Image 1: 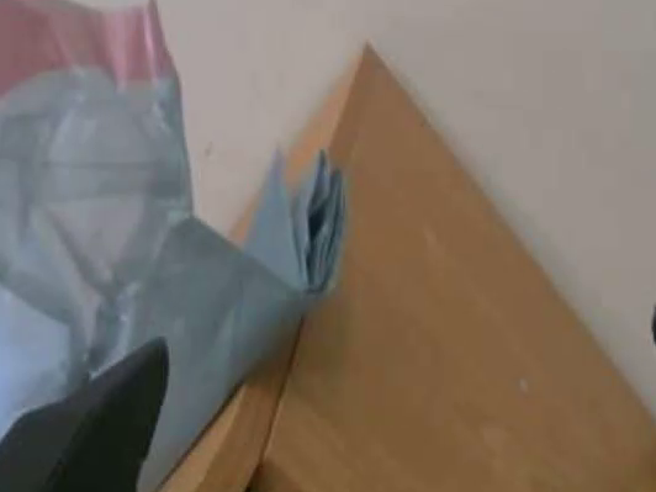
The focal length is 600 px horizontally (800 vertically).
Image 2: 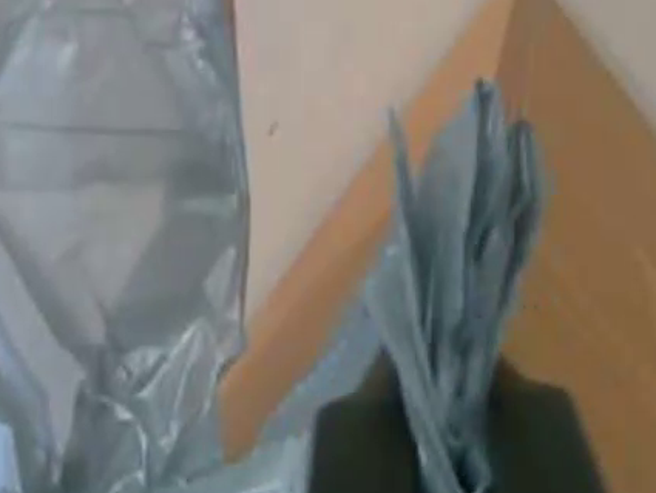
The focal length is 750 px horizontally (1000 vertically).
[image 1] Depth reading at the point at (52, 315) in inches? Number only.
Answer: 9.7
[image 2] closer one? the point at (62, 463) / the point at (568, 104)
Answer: point at (62, 463)
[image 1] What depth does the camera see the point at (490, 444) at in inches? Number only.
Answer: 11.7
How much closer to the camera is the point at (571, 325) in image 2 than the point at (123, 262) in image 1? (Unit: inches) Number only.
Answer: 2.2
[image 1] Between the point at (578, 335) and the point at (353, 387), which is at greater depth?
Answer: point at (578, 335)
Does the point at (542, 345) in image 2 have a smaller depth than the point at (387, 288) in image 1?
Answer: Yes
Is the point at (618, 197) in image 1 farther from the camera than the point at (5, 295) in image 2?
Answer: Yes
